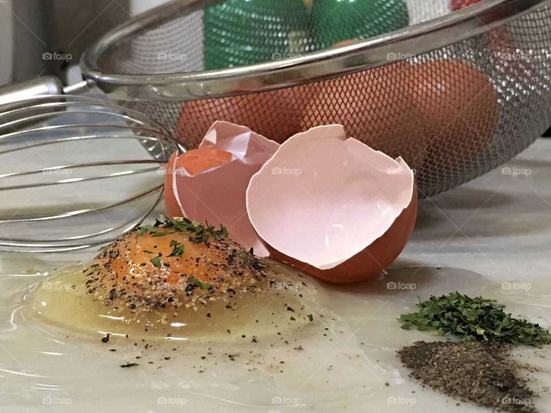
How far apart, point to point, are point <268, 191> and the brown egg at <244, 113>? Tell me briefly.

Around 2 in.

From the camera, how far is point <339, 248>? Tell me briefly.

Maybe 10 in.

Let me know the depth of the cracked egg shell at <333, 206>. Tell me briefly.

Close to 11 in.

I need to know if the brown egg at <244, 113> is closer than 27 in to the camera.

Yes

Range to the broken egg on counter at <174, 289>? Tell me briefly.

9 in from the camera.

What's the camera depth reading for point <497, 81>? Tell me briefly.

Close to 12 in.

